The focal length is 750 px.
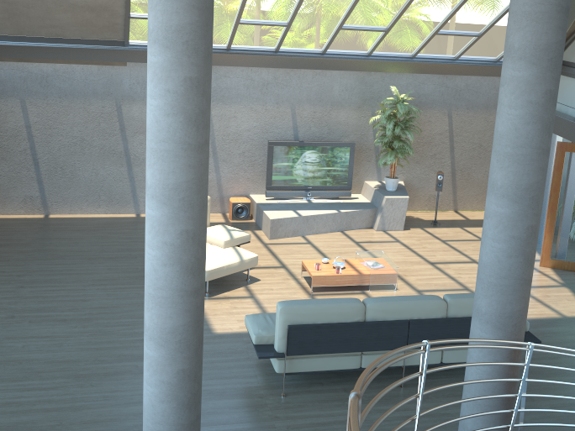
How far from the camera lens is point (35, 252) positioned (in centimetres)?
1096

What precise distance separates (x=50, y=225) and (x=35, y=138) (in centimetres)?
149

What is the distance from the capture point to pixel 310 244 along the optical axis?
39.3 ft

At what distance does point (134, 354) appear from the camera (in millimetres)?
8080

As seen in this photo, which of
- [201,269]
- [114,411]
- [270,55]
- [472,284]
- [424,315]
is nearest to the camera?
[201,269]

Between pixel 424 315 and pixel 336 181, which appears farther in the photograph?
pixel 336 181

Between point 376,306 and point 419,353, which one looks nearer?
point 419,353

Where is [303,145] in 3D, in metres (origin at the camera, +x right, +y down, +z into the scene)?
(0.29, -1.22, 13.00)

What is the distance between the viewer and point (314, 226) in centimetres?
1248

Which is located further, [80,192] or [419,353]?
[80,192]

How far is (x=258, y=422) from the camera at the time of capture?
6926 millimetres

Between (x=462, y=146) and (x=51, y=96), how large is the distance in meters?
7.48

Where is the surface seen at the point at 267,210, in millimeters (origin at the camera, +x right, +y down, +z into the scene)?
(-330, -87, 12511)

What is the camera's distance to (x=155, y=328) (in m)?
4.70

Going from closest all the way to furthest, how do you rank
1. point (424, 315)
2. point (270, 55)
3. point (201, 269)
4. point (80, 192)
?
point (201, 269) → point (424, 315) → point (270, 55) → point (80, 192)

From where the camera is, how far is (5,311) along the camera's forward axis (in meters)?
8.95

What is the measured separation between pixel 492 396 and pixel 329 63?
8.01m

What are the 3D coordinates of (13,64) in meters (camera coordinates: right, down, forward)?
(-4.42, -2.44, 11.98)

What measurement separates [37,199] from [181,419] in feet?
28.6

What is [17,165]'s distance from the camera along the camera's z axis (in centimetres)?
1245

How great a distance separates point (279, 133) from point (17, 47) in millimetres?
4612

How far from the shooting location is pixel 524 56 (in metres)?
4.74

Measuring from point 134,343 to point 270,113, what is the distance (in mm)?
5935
